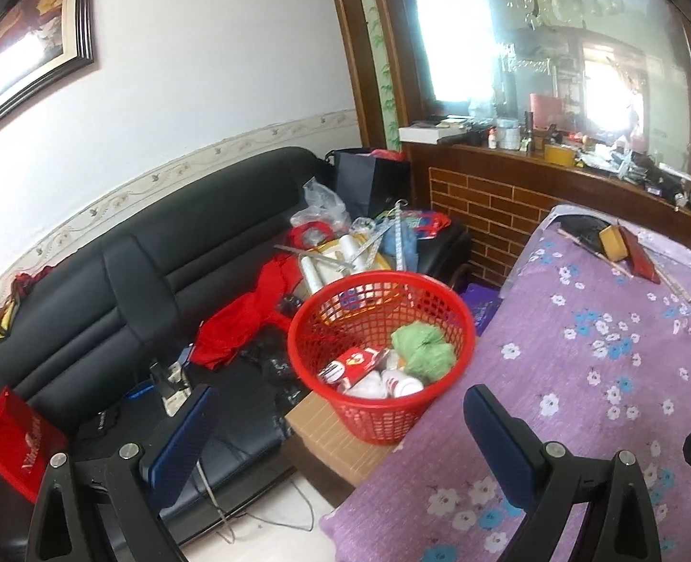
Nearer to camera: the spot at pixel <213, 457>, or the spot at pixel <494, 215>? The spot at pixel <213, 457>.
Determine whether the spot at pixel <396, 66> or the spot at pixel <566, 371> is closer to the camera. The spot at pixel <566, 371>.
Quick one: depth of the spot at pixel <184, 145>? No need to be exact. 1.02 meters.
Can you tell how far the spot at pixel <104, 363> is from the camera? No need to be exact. 0.72 meters.
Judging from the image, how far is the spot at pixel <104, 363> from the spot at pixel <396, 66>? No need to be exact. 1.58 meters.
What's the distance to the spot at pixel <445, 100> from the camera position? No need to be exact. 1.10 meters.
